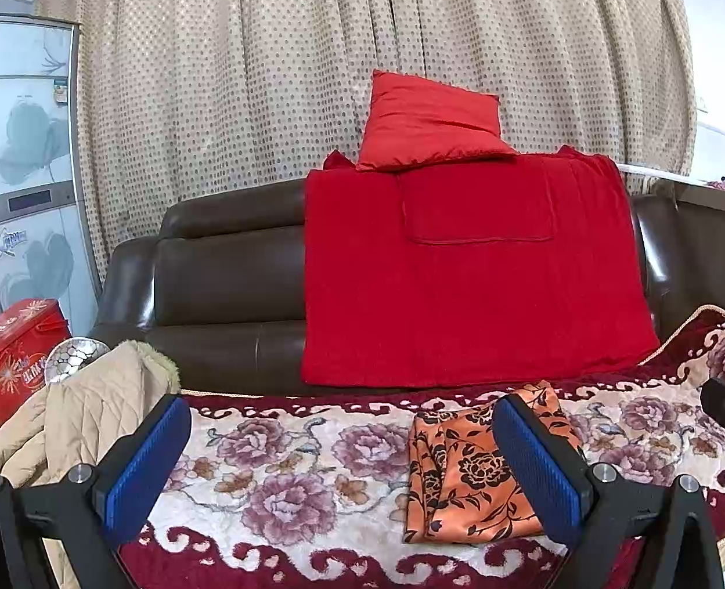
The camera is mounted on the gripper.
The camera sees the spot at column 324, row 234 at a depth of 810 mm.
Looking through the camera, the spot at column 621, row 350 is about 641 mm away.
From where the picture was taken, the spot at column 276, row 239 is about 840 mm away.
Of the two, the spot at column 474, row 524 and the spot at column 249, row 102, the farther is the spot at column 249, row 102.
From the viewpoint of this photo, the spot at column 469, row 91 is 965 mm away.
